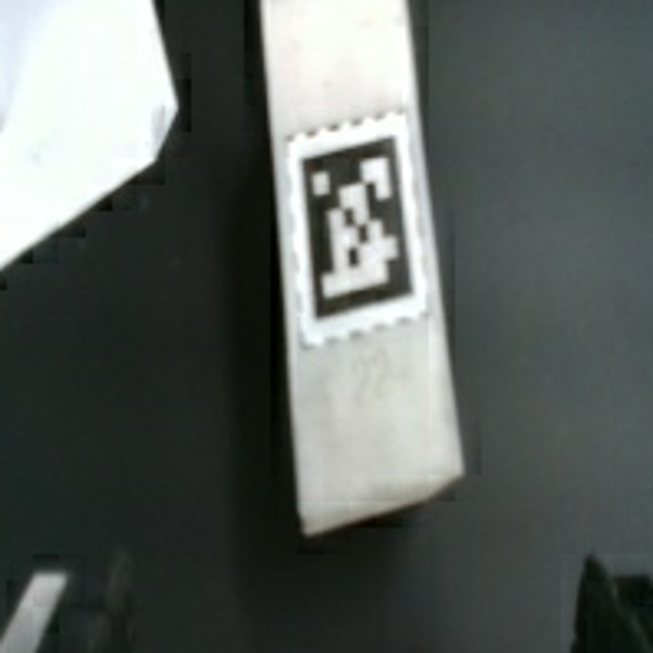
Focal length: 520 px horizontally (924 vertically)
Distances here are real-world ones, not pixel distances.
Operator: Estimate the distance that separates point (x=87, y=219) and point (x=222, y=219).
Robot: The segment joining point (x=87, y=219) and point (x=222, y=219) has a length of 3.4 centimeters.
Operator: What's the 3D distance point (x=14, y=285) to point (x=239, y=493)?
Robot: Measured in 3D, the distance from point (x=14, y=285) to point (x=239, y=493) is 6.4 centimeters.
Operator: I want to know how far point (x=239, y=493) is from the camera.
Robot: The range from the camera to point (x=239, y=493) is 12.4 centimeters.
